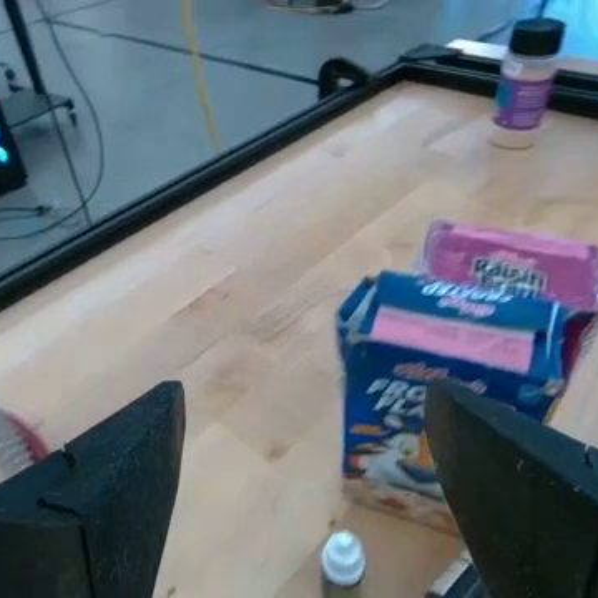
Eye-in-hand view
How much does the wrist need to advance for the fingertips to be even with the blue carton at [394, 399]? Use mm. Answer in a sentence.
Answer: For the fingertips to be even with the blue carton at [394, 399], the arm must advance 89 mm.
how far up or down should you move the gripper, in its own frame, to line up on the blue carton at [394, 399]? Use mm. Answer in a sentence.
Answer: The up/down move of the end effector in its own frame that lines it up with the blue carton at [394, 399] is 52 mm down.
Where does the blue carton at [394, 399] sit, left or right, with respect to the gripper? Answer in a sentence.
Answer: Horizontally, the blue carton at [394, 399] is offset from the gripper to the right.
